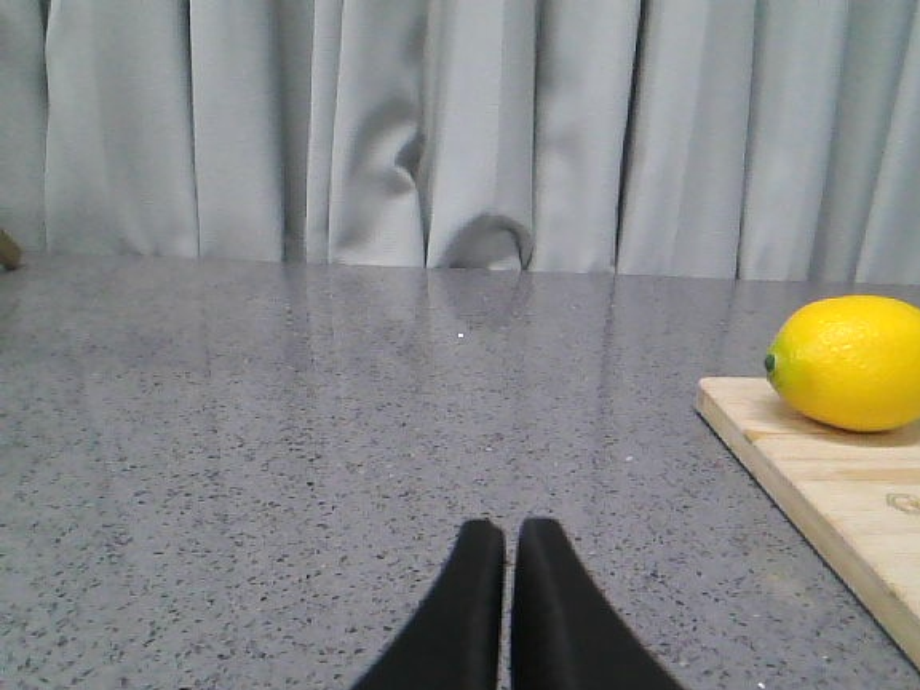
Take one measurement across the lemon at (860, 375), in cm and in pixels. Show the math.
True span ≈ 6.2 cm
Edges: (860, 296), (860, 432)
Apparent span = 432 − 296 = 136 px
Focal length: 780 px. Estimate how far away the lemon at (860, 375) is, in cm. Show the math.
Distance from the camera = focal length × true span ÷ apparent span = 780 × 6.2 ÷ 136 = 35.6 cm
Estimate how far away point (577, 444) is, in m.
0.386
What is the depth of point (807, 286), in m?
0.746
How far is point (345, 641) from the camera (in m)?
0.243
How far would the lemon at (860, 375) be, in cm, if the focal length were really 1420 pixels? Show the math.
Distance from the camera = focal length × true span ÷ apparent span = 1420 × 6.2 ÷ 136 = 64.7 cm
